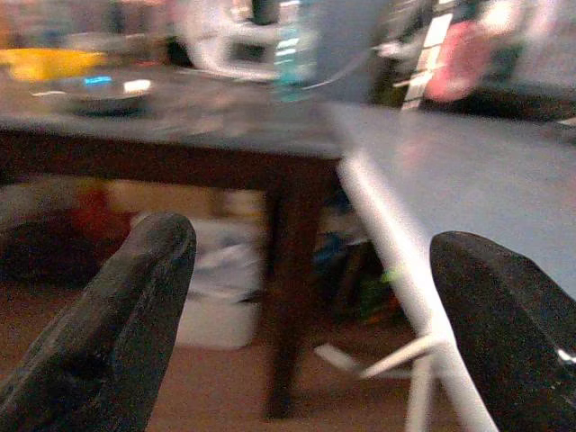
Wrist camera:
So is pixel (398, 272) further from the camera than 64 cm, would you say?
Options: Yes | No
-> No
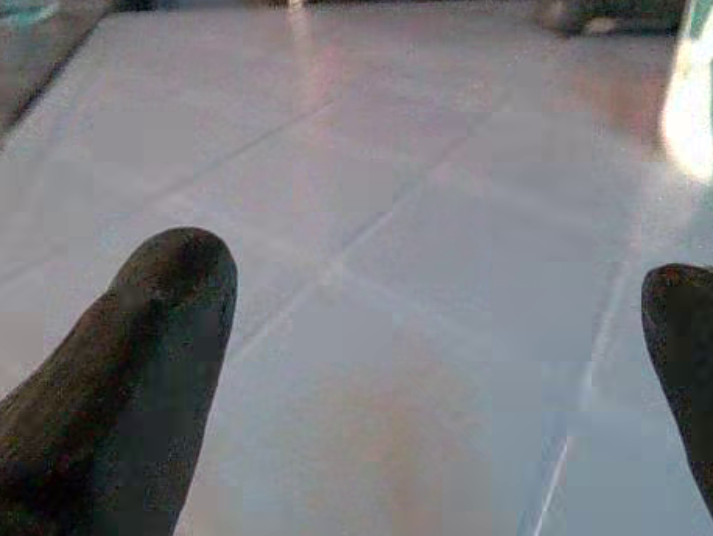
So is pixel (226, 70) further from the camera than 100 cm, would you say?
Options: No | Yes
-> No
